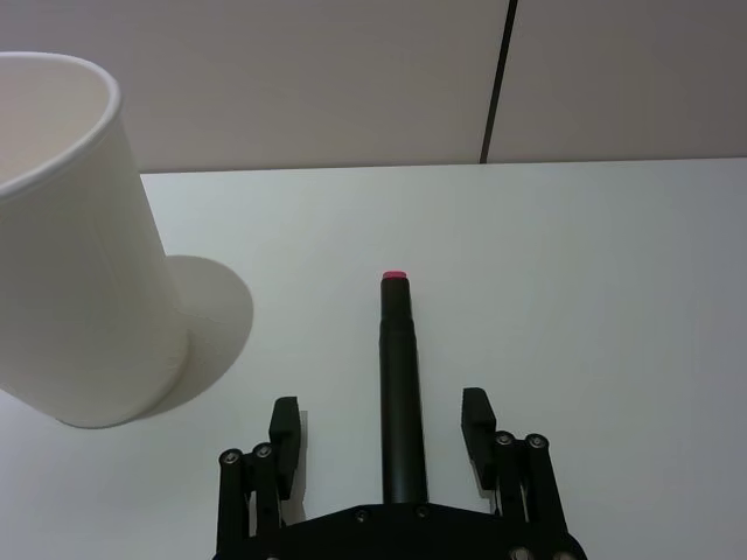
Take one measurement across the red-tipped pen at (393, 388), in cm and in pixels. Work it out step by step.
Actual span ≈ 1.5 cm
Edges: (380, 389), (419, 387)
Apparent span = √((419 − 380)² + (389 − 387)²) = 39 px
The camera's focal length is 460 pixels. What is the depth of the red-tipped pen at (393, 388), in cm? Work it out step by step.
Depth = focal length × actual span / apparent span = 460 × 1.5 / 39 = 17.7 cm
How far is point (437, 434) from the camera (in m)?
0.183
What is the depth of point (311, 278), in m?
0.233
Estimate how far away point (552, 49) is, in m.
0.245
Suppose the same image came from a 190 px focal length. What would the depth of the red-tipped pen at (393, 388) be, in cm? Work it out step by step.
Depth = focal length × actual span / apparent span = 190 × 1.5 / 39 = 7.3 cm
